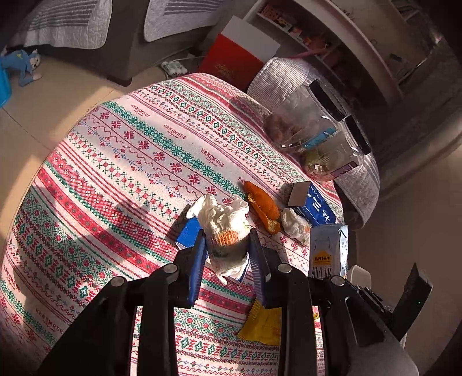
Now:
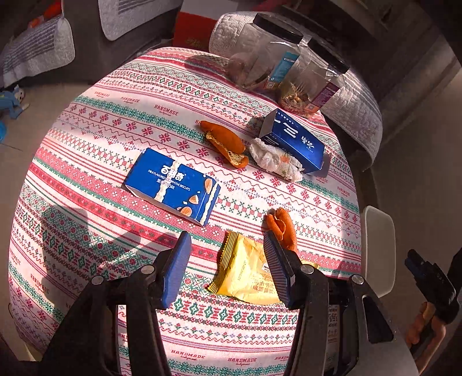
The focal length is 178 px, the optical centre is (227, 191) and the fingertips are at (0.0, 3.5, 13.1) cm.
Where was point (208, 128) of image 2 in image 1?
[252, 191]
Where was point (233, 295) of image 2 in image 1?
[257, 340]
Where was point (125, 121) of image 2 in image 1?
[169, 158]
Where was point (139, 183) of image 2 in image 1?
[186, 239]
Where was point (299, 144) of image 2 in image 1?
[320, 217]
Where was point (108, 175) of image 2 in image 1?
[148, 221]
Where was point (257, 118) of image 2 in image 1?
[288, 184]
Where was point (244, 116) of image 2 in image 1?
[278, 181]
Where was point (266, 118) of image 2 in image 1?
[295, 185]
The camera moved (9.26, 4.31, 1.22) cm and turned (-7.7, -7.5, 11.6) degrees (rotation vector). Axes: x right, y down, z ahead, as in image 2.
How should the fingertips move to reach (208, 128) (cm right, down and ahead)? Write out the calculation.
Match in image 1: (252, 191)
Lens distortion: small
With the camera's turn undone = (252, 191) rotated by (7.7, 7.5, -11.6) degrees = (274, 159)
Shift in x = 274 - 208 = 66 px
Pixels from centre = 274 - 227 = 47 px
Depth = (focal length * move right - pixels from centre * move ahead) / shift = (178 * 9.26 - 47 * 1.22) / 66 = (1648.28 - 57.34) / 66 = 1590.94 / 66 = 24.1 cm
Right of the camera ~ -2.6 cm
Down from the camera ~ -8.9 cm
Offset = (right, down, depth) - fingertips = (-2.6, -8.9, 24.1) - (0.0, 3.5, 13.1) = (-2.6, -12.4, 11.0) cm
Would closing now pinch that exact spot? no
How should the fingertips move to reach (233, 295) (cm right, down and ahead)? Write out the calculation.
Match in image 1: (257, 340)
Lens distortion: too large to triangulate
Depth ~ 17.3 cm
Right of the camera ~ 0.6 cm
Down from the camera ~ 11.5 cm
Offset = (right, down, depth) - fingertips = (0.6, 11.5, 17.3) - (0.0, 3.5, 13.1) = (0.6, 8.0, 4.2) cm
Would closing now pinch that exact spot? no
